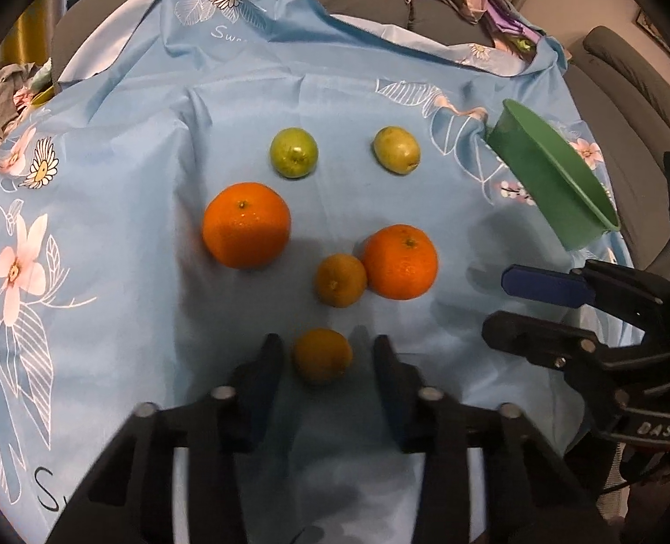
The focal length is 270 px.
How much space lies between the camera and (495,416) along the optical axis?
6.6 cm

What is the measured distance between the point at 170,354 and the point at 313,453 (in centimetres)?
8.1

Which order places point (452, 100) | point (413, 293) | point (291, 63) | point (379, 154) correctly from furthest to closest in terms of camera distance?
point (452, 100)
point (291, 63)
point (379, 154)
point (413, 293)

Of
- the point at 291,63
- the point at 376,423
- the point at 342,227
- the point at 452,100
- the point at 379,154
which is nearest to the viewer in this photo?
the point at 376,423

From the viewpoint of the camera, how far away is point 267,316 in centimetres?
13.1

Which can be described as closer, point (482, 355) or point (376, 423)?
point (376, 423)

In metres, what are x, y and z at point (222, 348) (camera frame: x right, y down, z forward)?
(-0.051, 0.034, 0.112)

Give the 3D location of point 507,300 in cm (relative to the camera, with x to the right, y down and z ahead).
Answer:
(12.0, 2.0, 16.0)

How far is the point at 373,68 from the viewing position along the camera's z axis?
332 mm

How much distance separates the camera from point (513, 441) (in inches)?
2.03

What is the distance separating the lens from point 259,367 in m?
0.088

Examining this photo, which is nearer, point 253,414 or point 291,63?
point 253,414

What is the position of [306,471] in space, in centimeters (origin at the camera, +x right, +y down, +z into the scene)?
(-1.2, 8.8, 9.5)

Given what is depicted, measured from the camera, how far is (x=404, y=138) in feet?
0.627

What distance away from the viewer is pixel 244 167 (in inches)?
6.98

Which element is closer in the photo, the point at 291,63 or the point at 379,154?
the point at 379,154

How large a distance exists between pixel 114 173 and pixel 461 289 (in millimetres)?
265

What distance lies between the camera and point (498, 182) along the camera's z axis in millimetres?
211

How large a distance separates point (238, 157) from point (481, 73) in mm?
640

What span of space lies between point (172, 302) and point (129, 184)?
0.387 ft

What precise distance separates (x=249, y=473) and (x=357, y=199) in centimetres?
17.7

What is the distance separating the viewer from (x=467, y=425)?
2.59 inches

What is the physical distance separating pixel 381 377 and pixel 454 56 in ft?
2.216
